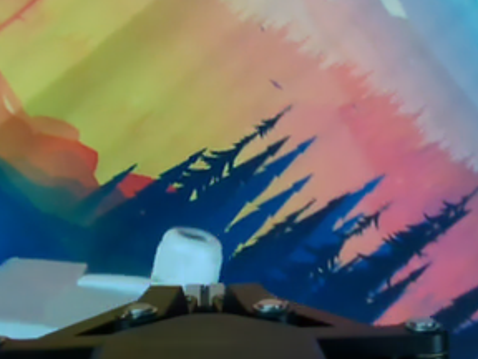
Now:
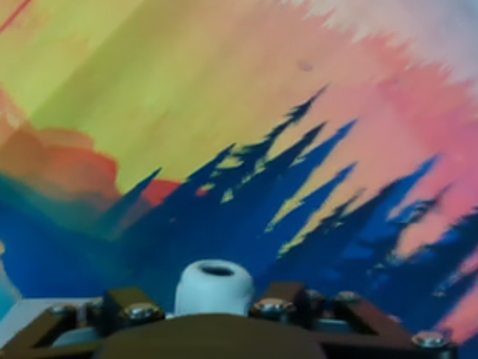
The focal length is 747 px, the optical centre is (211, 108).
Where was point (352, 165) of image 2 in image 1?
[307, 178]
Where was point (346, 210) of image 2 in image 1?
[297, 218]
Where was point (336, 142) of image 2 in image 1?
[295, 156]
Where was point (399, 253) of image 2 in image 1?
[338, 261]
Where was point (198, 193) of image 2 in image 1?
[168, 190]
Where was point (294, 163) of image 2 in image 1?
[257, 171]
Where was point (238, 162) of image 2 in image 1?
[207, 165]
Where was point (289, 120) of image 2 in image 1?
[257, 132]
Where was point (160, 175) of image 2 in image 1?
[135, 170]
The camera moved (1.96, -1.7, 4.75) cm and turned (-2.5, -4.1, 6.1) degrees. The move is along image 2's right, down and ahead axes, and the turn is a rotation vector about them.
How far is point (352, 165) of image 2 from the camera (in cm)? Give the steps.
Match in image 1: (307, 178)
Lens distortion: small
Without the rotation = (307, 178) rotated by (2.5, 4.1, -6.1) degrees = (367, 132)
Parallax in y = 132 − 165 = -33 px
Pixels from centre = 132 − 108 = 24 px
Depth = (focal length × move down − pixels from centre × move ahead) / parallax = (747 × (-1.7) − 24 × 4.75) / (-33) = (-1269.9 − 114) / (-33) = -1383.9 / (-33) = 41.9 cm
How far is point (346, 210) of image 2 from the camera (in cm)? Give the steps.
Match in image 1: (297, 218)
Lens distortion: small
Without the rotation = (297, 218) rotated by (2.5, 4.1, -6.1) degrees = (361, 173)
Parallax in y = 173 − 210 = -37 px
Pixels from centre = 173 − 108 = 65 px
Depth = (focal length × move down − pixels from centre × move ahead) / parallax = (747 × (-1.7) − 65 × 4.75) / (-37) = (-1269.9 − 308.75) / (-37) = -1578.65 / (-37) = 42.7 cm
